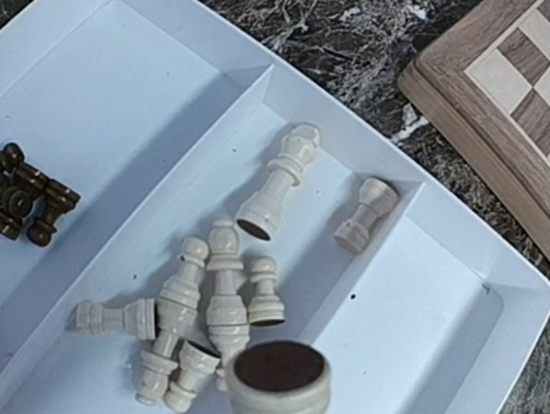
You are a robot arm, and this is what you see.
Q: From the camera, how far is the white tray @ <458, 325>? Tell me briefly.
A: 21.1 cm from the camera.
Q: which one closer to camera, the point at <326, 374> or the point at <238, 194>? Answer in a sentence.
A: I'd say the point at <326, 374>.
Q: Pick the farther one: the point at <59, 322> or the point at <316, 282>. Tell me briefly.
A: Farther: the point at <316, 282>
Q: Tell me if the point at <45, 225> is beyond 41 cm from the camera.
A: No.
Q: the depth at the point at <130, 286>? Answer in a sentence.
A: The camera is 19.0 cm from the point at <130, 286>.
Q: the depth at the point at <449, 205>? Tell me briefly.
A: Approximately 19.3 cm.
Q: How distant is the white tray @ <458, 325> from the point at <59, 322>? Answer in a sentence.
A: My estimate is 17.6 cm.
